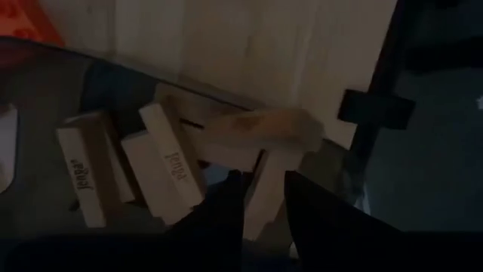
- Relative to the gripper's current aim, how far over and up or down is the small tan wooden block at pixel (x=168, y=207), in millimetres?
- 67 millimeters to the left and 58 millimeters down
- If we only count the gripper's forward direction, how far is the small tan wooden block at pixel (x=168, y=207) from the fingertips, in millimetres?
- 60 millimeters
